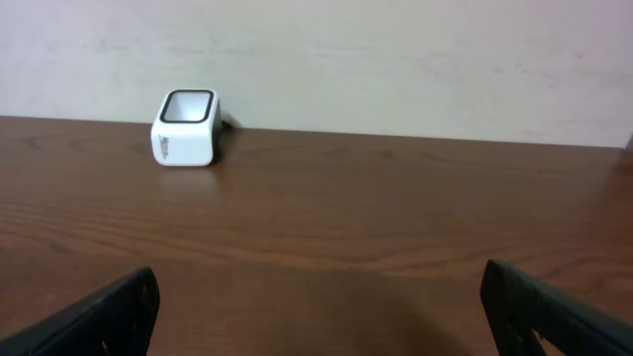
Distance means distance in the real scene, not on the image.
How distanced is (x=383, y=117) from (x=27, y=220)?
1.726 feet

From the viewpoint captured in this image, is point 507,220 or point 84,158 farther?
point 84,158

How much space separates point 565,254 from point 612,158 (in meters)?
0.330

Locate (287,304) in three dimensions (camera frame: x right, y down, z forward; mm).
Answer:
(-23, 111, 279)

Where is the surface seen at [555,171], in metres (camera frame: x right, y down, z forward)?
(0.377, -0.008, 0.496)

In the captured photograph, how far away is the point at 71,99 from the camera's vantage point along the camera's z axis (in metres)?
0.610

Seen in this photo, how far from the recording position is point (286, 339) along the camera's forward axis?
9.91 inches

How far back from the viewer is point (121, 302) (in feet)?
0.251

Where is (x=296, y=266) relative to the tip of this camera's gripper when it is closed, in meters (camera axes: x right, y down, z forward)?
(-0.017, 0.054, 0.222)

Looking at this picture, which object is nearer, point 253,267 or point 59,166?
point 253,267

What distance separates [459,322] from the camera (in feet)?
0.877

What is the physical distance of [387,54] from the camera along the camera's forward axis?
0.524m

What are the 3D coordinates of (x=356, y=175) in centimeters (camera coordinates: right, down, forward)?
(6.2, -0.2, 46.8)

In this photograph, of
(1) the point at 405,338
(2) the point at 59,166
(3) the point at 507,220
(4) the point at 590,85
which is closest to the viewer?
(1) the point at 405,338

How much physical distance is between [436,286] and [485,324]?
0.160 ft

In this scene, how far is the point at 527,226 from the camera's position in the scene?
37.7 centimetres

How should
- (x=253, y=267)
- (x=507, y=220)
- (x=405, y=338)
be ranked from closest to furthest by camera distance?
(x=405, y=338) → (x=253, y=267) → (x=507, y=220)

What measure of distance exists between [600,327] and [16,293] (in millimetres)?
394

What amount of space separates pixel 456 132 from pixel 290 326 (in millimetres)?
472

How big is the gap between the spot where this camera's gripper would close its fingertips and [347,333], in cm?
18.8

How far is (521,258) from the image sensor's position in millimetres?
332

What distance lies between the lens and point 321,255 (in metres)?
0.331

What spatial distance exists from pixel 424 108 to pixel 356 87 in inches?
4.98

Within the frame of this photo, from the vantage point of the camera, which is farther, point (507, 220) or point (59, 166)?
point (59, 166)

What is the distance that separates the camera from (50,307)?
10.66 inches

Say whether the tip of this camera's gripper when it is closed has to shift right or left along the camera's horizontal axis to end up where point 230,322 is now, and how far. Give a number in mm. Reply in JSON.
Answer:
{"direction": "left", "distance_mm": 68}

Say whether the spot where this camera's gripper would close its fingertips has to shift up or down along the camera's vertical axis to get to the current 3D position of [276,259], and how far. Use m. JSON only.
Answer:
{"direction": "down", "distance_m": 0.049}
